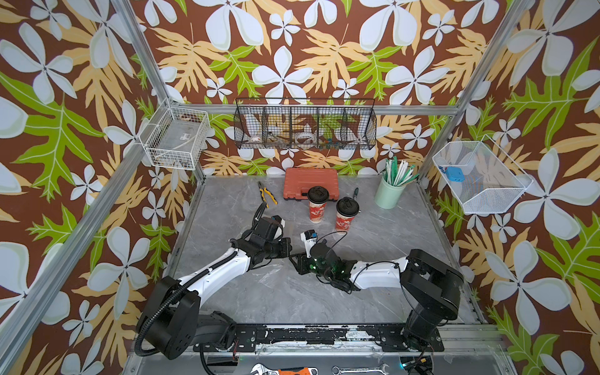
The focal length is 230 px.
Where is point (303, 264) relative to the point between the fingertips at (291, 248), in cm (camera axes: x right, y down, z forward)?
4.2, 3.4, -10.1
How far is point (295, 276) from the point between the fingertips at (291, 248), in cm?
11.9
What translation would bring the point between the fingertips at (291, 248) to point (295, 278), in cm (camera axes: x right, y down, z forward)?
1.3, 12.2, 2.1
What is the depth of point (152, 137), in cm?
80.0
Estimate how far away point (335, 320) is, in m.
0.800
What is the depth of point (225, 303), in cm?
83.5
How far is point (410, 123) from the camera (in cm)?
102.4
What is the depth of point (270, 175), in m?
1.275
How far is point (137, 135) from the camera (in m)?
0.772
